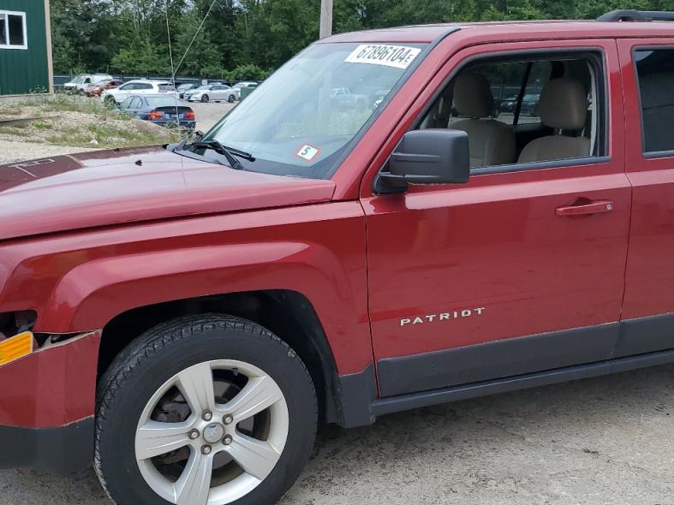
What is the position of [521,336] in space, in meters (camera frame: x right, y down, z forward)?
(0.78, 0.35, 3.59)

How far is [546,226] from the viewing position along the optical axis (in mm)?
3521

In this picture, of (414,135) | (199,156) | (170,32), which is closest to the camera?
(414,135)

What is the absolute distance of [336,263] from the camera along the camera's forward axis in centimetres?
321

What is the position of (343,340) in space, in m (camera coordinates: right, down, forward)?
(0.03, 0.33, 3.28)

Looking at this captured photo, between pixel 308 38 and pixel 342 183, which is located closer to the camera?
pixel 342 183

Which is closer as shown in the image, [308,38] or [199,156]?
[199,156]

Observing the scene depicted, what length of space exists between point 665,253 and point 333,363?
1.62 m

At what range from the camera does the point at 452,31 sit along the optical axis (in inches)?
142

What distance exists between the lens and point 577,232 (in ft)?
11.7

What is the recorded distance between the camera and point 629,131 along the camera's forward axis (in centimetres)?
372

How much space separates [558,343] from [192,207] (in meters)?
1.68

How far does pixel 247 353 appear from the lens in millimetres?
3100

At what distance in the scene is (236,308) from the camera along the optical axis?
3319 mm

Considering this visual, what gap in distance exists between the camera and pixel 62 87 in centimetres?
3802

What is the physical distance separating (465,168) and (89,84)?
4427cm

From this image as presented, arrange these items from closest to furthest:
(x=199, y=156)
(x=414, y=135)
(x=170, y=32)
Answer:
(x=414, y=135) < (x=199, y=156) < (x=170, y=32)

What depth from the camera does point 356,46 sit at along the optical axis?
4.02 m

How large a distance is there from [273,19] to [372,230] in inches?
2380

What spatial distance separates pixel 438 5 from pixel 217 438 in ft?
182

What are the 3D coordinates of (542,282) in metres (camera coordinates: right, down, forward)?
(0.86, 0.13, 3.57)

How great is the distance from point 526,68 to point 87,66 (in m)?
58.9
